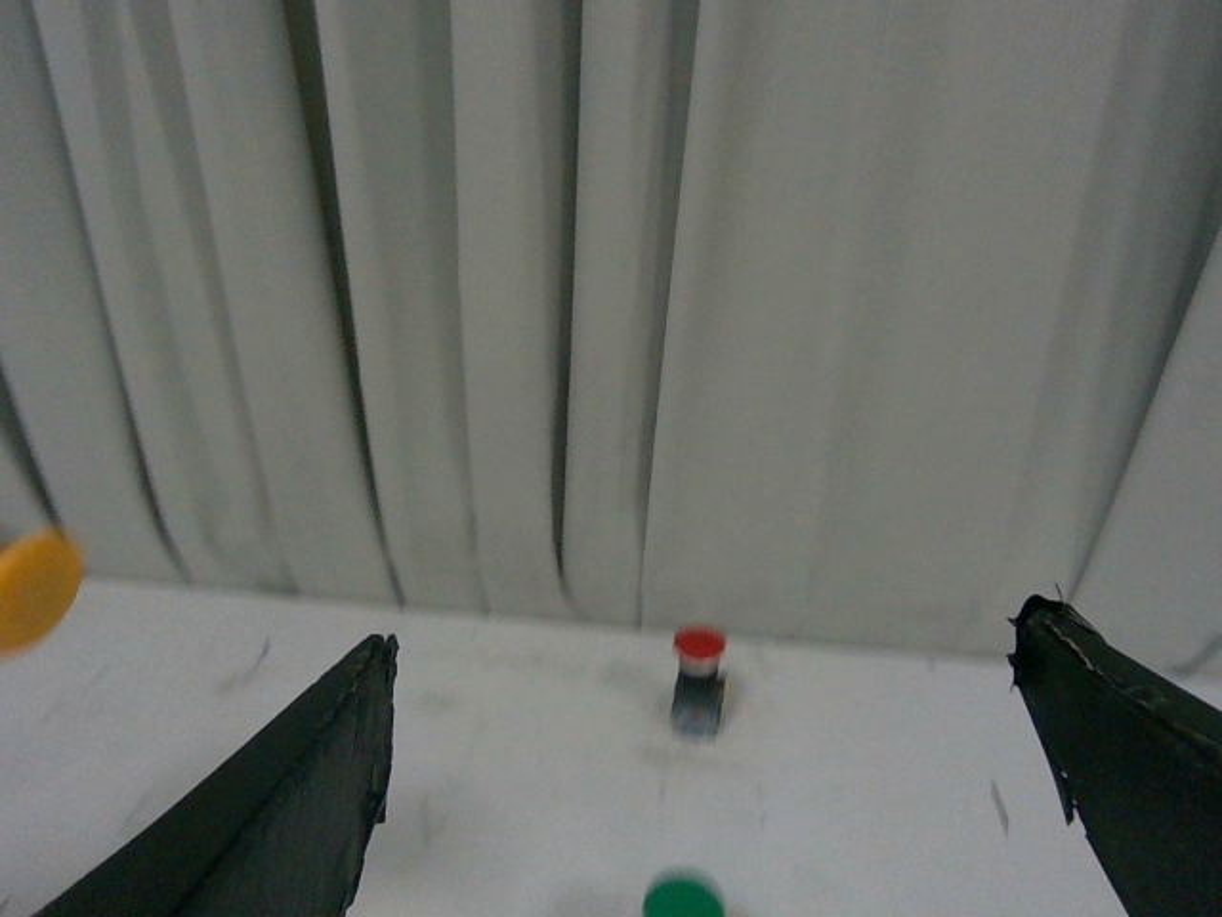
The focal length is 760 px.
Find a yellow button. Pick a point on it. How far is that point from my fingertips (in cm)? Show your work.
Where the fingertips would meet: at (672, 638), depth ≈ 10.0 cm
Yellow button: at (41, 564), depth ≈ 21.8 cm
Forward = object depth - fingertip depth = 21.8 - 10.0 = 11.8 cm
Right of the fingertips ≈ -17.3 cm
Down from the fingertips ≈ 0.6 cm
Distance = √(forward² + right² + down²) = √(11.8² + (-17.3)² + 0.6²) = 20.9 cm
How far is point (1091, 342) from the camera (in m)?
0.51
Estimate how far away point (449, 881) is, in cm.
44.9
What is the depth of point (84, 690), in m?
0.62
